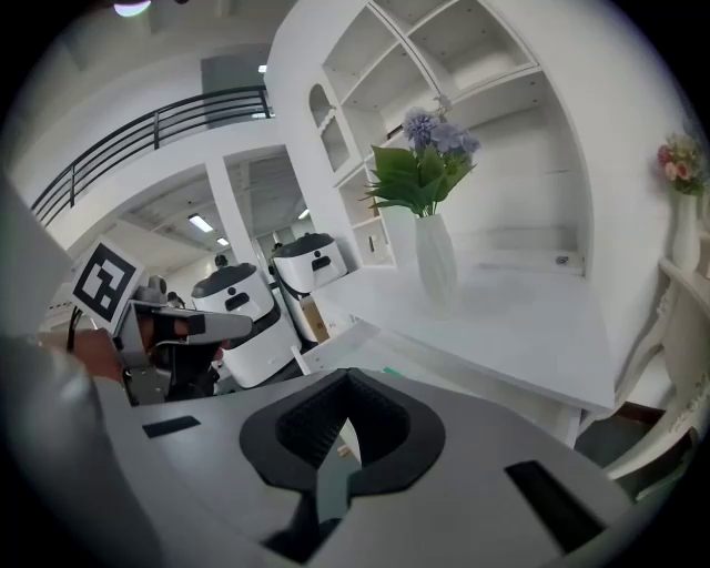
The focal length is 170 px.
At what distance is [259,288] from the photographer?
110.7cm

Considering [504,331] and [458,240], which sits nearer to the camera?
[504,331]

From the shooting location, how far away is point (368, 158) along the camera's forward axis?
0.616 meters

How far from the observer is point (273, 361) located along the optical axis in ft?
3.574

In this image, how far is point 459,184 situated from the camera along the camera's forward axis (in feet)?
1.922

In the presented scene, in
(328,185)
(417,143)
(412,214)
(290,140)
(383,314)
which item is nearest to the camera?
(417,143)

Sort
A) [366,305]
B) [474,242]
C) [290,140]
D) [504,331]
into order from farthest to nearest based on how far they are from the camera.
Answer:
[290,140]
[474,242]
[366,305]
[504,331]

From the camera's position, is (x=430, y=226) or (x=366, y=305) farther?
(x=366, y=305)

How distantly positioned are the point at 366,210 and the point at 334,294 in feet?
1.895

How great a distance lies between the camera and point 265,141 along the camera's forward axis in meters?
1.509

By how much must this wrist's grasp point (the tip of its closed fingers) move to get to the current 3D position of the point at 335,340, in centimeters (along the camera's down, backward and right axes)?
(11.7, -38.3, -5.0)

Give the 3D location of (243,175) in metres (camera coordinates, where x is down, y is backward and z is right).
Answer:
(-1.706, -2.093, -1.752)

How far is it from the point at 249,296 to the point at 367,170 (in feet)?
3.417

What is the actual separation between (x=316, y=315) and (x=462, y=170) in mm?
940

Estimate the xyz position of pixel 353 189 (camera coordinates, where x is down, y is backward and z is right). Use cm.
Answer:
(-56.2, -91.8, -0.8)

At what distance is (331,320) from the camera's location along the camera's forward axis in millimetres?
760

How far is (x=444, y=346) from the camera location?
266 mm

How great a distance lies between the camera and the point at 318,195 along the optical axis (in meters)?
1.504

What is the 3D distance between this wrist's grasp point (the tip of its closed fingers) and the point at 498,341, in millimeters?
278

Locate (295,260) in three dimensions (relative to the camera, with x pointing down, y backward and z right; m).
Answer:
(-0.174, -1.186, -0.432)

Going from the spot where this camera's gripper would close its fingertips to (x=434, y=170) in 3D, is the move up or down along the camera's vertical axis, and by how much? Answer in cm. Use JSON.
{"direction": "up", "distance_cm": 22.1}

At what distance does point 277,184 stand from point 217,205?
183.6 cm

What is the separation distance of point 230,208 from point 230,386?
1.781m

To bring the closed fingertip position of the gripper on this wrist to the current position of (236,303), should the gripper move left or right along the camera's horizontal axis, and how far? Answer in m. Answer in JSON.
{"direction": "left", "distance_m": 0.769}

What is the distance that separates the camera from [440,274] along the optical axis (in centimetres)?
28.7

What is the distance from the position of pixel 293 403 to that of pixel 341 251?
1.596 metres

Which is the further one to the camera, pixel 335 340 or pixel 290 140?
pixel 290 140
